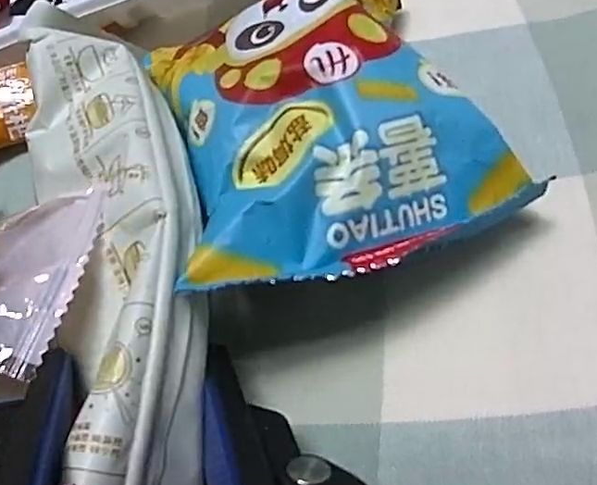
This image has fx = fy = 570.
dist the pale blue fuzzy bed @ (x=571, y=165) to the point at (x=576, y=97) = not in the image
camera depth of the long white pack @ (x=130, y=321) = 10.0 centimeters
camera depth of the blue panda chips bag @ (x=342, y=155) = 10.7 centimeters
